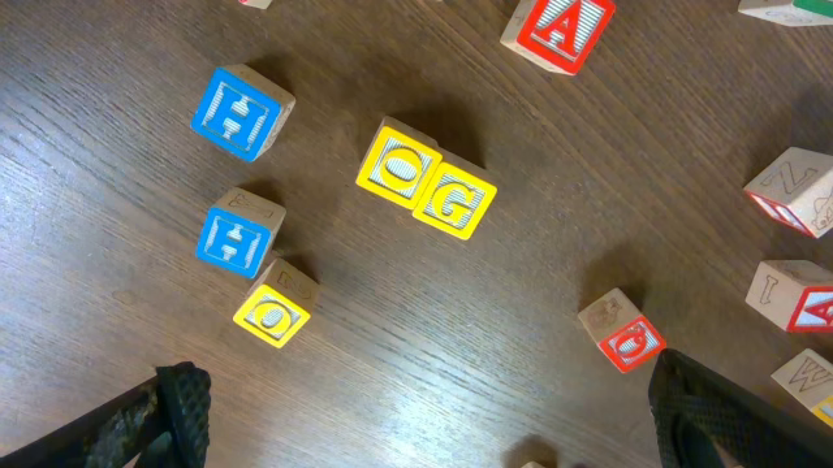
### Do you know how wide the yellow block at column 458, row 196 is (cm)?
Somewhere near 3.0 cm.

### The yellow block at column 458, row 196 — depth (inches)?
Estimated at 7.8 in.

